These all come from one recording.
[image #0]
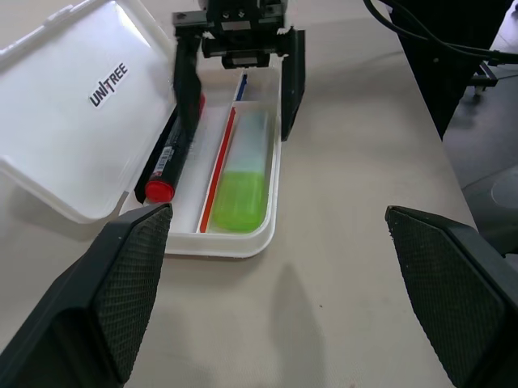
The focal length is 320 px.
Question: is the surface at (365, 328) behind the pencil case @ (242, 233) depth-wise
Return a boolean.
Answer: False

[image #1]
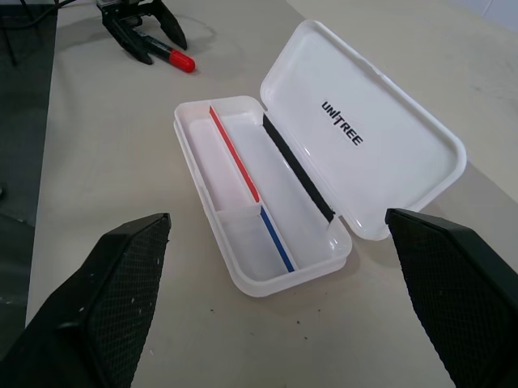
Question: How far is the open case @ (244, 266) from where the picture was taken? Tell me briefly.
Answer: 0.215 metres.

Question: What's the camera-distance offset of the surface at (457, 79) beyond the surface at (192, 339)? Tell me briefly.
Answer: Looks like 0.245 metres.

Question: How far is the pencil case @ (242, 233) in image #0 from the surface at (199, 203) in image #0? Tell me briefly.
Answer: Close to 0.040 metres.

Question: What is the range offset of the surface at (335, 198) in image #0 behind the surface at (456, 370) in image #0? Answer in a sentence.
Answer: It's 0.126 metres deeper.

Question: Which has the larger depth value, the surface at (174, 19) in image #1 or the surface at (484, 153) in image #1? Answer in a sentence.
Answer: The surface at (174, 19) in image #1 sits farther back.

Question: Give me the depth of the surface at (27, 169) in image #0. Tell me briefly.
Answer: Approximately 0.144 metres.

